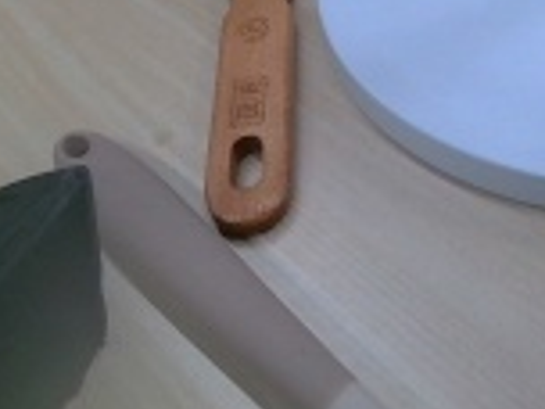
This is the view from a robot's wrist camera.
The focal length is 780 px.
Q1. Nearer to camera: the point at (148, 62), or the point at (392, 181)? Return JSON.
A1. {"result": "point at (392, 181)"}

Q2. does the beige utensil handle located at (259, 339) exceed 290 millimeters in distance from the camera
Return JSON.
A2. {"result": false}

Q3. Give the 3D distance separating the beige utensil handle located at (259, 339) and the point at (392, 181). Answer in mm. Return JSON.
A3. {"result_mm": 58}

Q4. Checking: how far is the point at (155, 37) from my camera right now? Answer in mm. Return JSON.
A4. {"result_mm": 281}

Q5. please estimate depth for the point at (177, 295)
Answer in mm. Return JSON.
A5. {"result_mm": 212}

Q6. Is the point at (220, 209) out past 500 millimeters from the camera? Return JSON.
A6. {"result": false}

